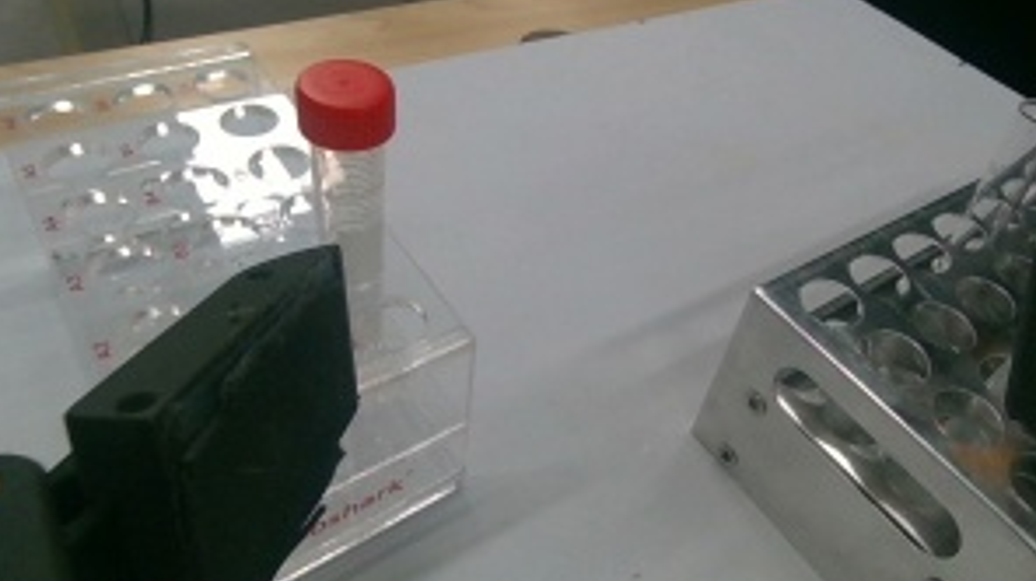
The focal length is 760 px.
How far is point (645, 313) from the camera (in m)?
0.306
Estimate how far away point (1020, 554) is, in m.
0.175
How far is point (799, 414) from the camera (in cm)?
22.4
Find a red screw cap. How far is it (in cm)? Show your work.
Location: (348, 89)
Endpoints: (295, 105), (393, 105)
Size in the image = 393 - 295 = 98 px
Actual size ≈ 2.0 cm
Depth = focal length × actual size / size in the image = 760 × 2.0 / 98 = 15.5 cm
